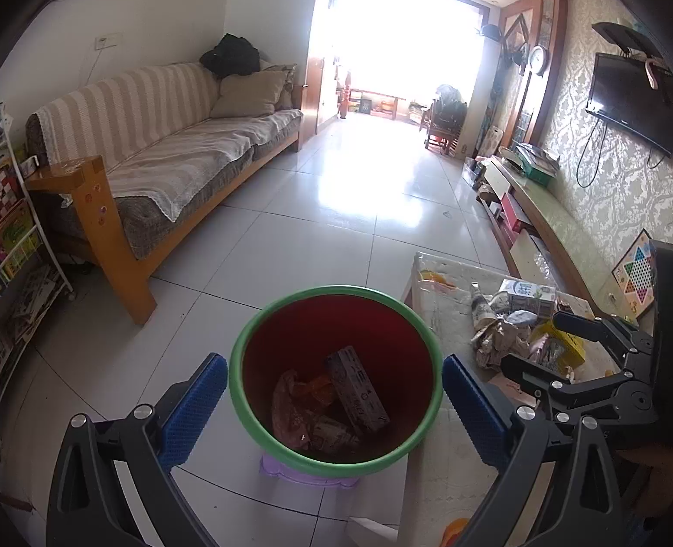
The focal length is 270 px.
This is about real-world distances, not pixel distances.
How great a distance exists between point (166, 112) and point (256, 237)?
0.97 m

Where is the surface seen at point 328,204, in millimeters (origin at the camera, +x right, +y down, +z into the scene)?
(-44, -392, 1481)

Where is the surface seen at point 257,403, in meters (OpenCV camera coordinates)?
(-0.100, 0.163, 0.298)

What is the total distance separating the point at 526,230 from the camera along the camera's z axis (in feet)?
3.65

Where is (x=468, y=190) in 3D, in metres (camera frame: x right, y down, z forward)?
(1.146, -0.731, 2.047)

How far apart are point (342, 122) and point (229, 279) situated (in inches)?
123.85

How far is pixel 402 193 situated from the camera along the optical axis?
5.693ft

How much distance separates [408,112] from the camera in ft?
12.91

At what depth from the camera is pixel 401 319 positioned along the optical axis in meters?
0.34

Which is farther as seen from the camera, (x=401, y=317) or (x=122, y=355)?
(x=122, y=355)

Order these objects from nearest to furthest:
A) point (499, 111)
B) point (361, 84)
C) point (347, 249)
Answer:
point (347, 249), point (499, 111), point (361, 84)

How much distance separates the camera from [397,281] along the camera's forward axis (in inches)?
43.05

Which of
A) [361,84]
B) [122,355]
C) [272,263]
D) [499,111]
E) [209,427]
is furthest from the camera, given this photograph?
[361,84]

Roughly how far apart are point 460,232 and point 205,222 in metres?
1.44

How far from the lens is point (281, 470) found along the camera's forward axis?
1.549 ft

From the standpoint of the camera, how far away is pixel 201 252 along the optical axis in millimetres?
1064

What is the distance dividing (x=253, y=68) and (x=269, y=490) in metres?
2.27

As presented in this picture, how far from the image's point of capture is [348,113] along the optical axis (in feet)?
12.73

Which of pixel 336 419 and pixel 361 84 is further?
pixel 361 84

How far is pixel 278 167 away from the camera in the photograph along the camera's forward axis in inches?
70.92

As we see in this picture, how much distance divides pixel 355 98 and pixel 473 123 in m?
2.39

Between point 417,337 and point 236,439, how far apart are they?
1.864 ft

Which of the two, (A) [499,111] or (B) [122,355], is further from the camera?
(A) [499,111]
